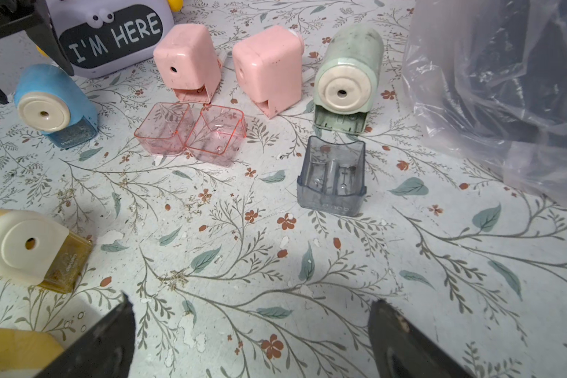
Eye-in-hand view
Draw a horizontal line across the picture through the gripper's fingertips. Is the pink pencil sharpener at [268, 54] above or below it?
above
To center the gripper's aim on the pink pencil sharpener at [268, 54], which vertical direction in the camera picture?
up
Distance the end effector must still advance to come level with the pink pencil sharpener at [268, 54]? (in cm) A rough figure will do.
22
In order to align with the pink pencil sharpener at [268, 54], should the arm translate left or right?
right
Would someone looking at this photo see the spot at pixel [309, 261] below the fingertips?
no
